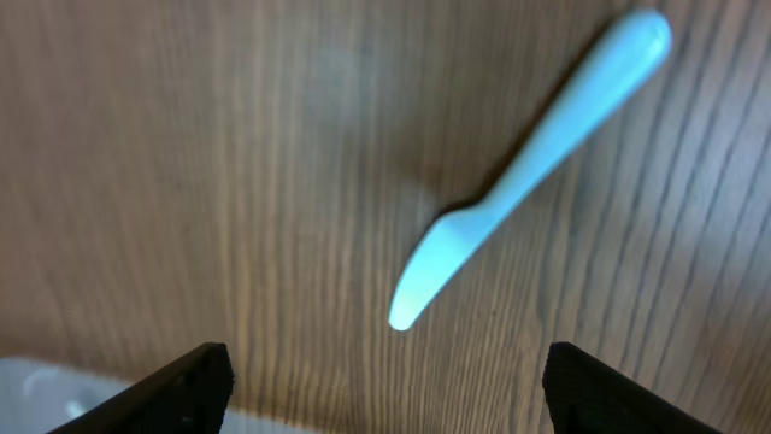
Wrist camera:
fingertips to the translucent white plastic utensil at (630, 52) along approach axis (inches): 3.6
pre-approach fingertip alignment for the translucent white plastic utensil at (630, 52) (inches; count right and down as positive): [3.8, -2.6]
